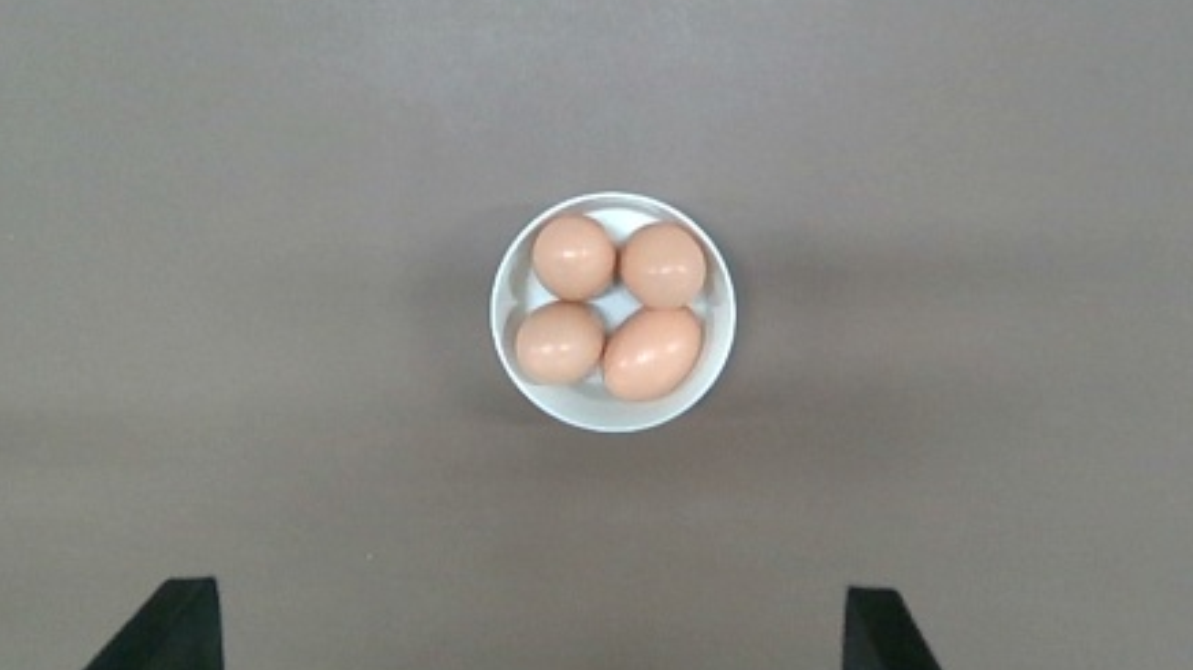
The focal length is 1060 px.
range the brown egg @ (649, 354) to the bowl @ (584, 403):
1.7 in
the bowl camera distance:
20.7 in
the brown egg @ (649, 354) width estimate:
1.7 in
